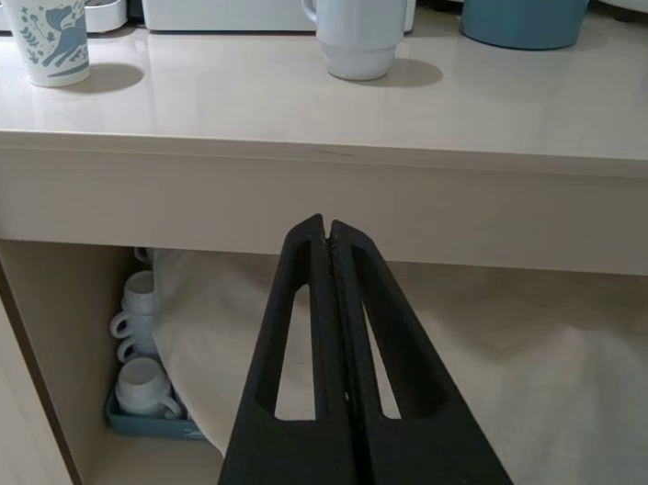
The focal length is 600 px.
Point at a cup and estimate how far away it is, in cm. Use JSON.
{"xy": [354, 1], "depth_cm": 47.8}
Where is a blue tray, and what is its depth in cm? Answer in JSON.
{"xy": [130, 425], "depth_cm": 81.4}
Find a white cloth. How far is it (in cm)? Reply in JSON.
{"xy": [591, 356], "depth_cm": 67.3}
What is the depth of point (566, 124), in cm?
45.3
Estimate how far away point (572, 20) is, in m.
0.584
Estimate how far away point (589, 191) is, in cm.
43.0
